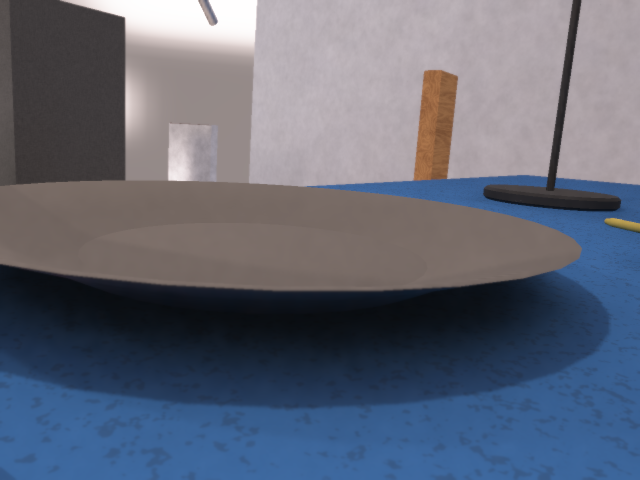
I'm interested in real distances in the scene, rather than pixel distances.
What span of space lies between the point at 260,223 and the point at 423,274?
12.5 centimetres

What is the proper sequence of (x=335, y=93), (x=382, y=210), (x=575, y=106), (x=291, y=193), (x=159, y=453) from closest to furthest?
(x=159, y=453), (x=382, y=210), (x=291, y=193), (x=575, y=106), (x=335, y=93)

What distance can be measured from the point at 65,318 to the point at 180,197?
0.178 meters

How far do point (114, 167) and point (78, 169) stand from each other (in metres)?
0.191

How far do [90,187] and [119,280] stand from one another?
0.204 meters

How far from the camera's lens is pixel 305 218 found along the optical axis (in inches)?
12.55

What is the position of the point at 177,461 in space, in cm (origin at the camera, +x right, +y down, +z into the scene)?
(-2.3, 3.6, 8.9)

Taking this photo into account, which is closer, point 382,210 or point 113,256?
point 113,256

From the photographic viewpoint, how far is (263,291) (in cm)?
11.5

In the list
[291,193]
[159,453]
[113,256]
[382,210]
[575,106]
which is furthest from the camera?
[575,106]

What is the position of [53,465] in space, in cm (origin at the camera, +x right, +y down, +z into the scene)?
(-4.2, 3.6, 8.5)

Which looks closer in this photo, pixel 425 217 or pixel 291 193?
pixel 425 217

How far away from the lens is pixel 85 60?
247.0cm

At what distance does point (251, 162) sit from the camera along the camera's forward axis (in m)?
5.288

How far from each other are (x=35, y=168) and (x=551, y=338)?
8.489ft

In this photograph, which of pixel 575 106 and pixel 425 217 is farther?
pixel 575 106

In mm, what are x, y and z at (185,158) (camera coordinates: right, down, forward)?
(-867, -526, 3473)

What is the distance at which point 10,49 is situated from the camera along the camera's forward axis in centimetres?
220.7

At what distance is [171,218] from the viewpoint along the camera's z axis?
294 millimetres

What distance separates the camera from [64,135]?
2445 mm

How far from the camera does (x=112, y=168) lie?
267.1 centimetres

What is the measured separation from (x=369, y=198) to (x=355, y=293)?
21.9 centimetres

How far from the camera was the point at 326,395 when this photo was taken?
4.52 inches
